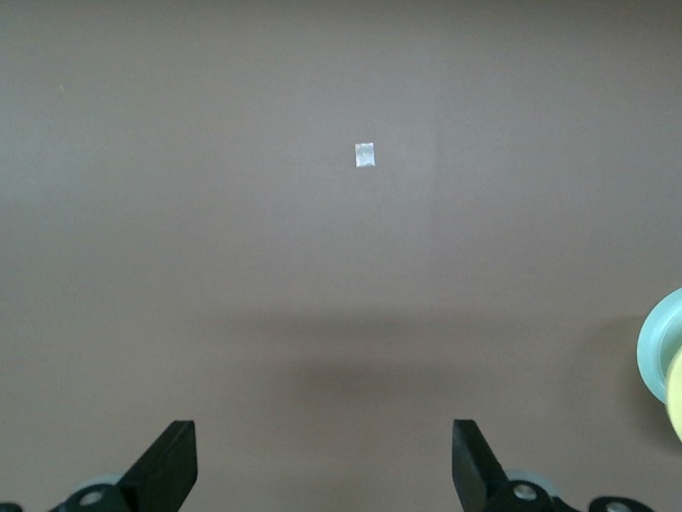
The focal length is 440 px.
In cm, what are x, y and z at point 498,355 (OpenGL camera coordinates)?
(21.4, -13.5, -58.2)

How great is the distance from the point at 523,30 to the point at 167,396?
68.6 centimetres

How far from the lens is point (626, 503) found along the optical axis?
0.305 feet

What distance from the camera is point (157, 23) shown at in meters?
0.574

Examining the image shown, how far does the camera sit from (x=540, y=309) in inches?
22.45

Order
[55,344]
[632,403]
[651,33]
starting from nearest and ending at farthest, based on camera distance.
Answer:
[651,33] < [632,403] < [55,344]

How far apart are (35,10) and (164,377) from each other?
52.1 centimetres

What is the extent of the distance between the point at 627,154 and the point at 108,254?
2.309 feet

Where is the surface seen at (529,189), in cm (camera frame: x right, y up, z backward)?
(24.4, 8.6, -55.6)

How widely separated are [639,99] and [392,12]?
0.327 meters

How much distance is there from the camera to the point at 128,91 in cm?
58.7

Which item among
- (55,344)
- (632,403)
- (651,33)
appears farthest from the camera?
(55,344)

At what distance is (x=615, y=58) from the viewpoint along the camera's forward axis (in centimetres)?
53.1

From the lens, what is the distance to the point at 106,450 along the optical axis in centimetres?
64.9

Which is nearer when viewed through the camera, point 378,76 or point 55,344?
point 378,76

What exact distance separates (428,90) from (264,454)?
21.67 inches

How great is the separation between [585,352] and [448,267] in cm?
21.8

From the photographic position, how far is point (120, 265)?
2.016 ft

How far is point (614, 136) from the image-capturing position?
1.772 ft

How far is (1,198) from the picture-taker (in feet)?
2.032

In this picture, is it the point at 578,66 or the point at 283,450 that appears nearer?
the point at 578,66

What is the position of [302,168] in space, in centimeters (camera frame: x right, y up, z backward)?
(-5.0, 11.4, -57.8)
